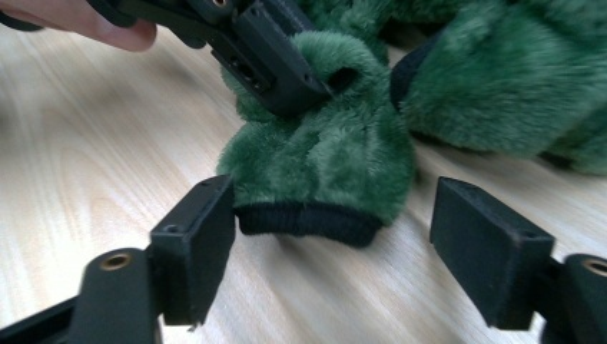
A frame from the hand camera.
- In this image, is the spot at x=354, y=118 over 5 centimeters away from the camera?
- Yes.
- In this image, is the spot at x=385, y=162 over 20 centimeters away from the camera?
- No.
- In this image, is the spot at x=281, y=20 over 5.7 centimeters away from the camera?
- Yes.
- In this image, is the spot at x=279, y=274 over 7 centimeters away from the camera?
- Yes.
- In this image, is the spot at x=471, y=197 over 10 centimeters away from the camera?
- No.
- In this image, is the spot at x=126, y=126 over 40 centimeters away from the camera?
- No.
